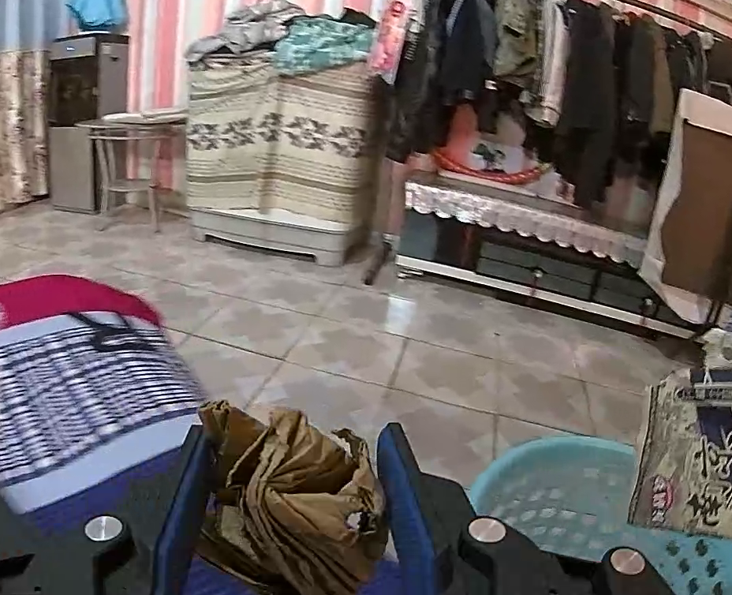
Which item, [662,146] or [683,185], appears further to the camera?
[662,146]

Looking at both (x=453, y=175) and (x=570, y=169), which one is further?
(x=453, y=175)

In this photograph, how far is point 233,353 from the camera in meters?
1.318

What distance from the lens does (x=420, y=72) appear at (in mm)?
1578

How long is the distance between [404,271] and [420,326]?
43.8 centimetres

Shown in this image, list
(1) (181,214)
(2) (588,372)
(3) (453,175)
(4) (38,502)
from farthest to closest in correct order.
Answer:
(1) (181,214) > (3) (453,175) > (2) (588,372) > (4) (38,502)

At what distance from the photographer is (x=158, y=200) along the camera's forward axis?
2.357 metres

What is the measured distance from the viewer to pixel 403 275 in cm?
205.2

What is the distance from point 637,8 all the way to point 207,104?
1.893 meters

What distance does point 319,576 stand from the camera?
3.88 inches

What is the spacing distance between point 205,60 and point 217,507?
205.0cm

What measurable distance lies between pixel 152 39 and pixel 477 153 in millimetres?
1837

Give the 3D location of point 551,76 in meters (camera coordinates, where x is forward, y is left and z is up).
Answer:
(1.510, -0.677, 0.770)

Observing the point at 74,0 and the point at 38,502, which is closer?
the point at 38,502

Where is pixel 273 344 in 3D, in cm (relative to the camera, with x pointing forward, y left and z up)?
(140.3, 26.9, -13.7)

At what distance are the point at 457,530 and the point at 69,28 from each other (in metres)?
3.161

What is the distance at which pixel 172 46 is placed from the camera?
2.244 meters

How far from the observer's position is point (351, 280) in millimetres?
1933

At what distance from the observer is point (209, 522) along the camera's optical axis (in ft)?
0.336

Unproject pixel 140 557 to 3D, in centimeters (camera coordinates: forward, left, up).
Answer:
(6.4, 3.5, -4.2)

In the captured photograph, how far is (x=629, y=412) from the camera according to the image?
1.338 metres

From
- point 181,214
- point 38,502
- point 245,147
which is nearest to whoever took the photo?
point 38,502

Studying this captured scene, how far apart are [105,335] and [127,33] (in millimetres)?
2654
